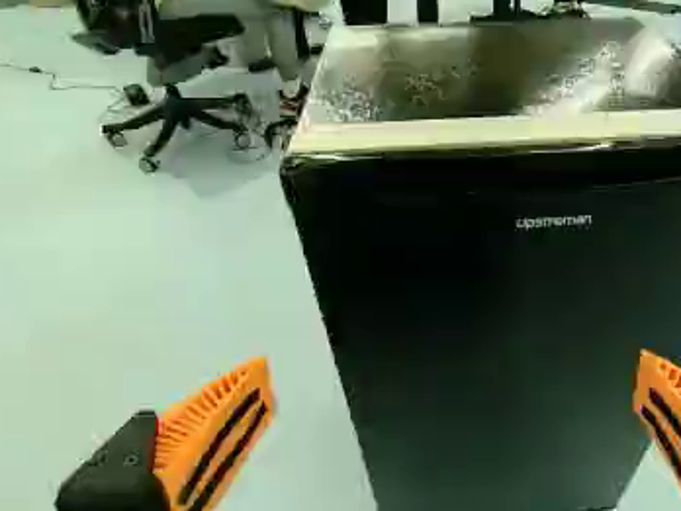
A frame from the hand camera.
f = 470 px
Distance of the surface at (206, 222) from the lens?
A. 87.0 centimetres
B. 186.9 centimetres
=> B.
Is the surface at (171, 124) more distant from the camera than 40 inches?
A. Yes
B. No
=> A.
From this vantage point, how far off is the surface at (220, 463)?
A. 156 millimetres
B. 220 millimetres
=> A.
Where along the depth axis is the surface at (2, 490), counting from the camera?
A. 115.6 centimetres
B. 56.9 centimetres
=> A.
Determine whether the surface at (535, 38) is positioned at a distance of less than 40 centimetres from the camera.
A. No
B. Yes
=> A.
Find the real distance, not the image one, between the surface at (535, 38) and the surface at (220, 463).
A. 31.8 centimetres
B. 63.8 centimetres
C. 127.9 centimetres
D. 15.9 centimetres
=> B.
